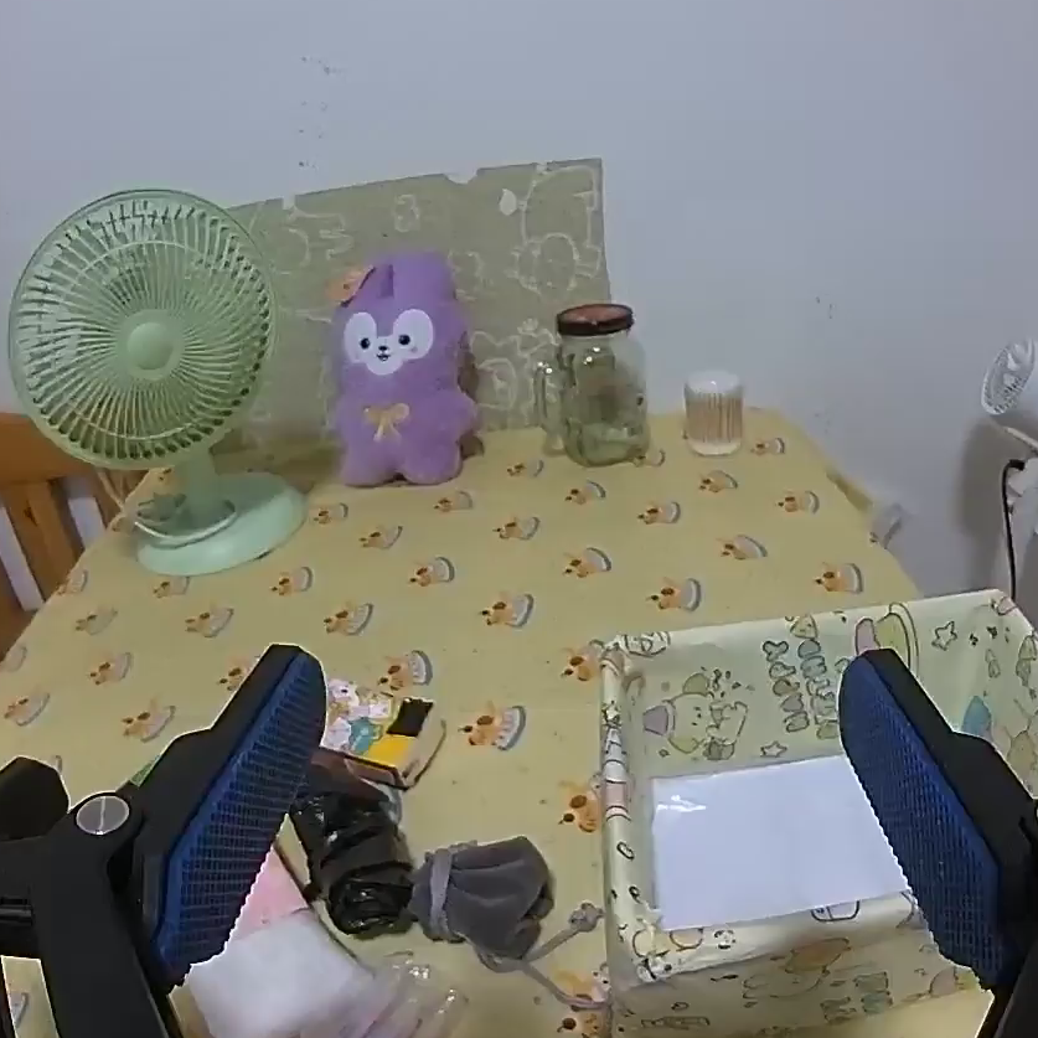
Counting pixel columns from the left edge, does the purple plush toy sit in a lower-numbered column than the green desk fan? Answer: no
Which one, the green desk fan or the purple plush toy, is not the leftmost of the two? Answer: the purple plush toy
If a radar at the camera scanned the scene, which of the green desk fan or the purple plush toy would give the shorter echo delay? Answer: the green desk fan
